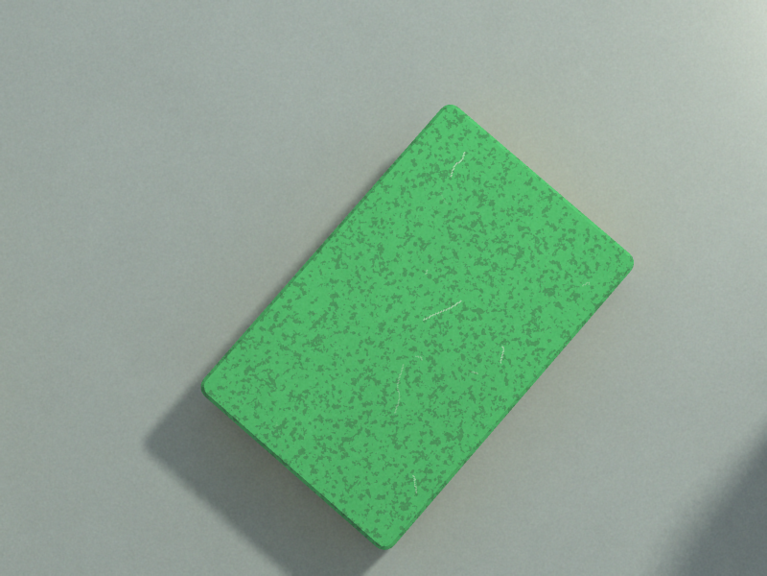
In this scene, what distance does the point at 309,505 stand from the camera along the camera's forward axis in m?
0.635

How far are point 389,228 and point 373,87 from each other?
5.6 centimetres

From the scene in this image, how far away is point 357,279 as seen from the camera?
0.613 meters

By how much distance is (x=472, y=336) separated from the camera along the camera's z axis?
0.611 metres

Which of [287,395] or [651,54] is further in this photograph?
[651,54]

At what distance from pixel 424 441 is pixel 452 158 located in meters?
0.081

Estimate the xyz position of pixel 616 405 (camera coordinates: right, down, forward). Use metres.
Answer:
(0.069, 0.035, 0.638)

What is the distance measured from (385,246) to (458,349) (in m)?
0.036

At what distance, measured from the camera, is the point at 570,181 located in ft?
2.119

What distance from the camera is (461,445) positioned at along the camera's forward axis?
1.992 ft

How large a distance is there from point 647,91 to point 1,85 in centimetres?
19.5

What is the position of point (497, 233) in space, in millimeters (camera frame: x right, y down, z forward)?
(32, -15, 614)

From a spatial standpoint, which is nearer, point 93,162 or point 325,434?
point 325,434

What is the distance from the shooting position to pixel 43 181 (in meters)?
0.647

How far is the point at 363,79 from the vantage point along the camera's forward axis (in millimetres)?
650

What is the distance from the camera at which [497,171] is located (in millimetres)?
616

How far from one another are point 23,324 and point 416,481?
13.0cm

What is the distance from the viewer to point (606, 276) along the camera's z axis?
61.3 cm

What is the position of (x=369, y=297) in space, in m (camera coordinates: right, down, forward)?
(-0.004, 0.003, 0.612)

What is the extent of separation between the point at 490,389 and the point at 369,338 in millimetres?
37

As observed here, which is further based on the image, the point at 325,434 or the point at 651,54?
the point at 651,54
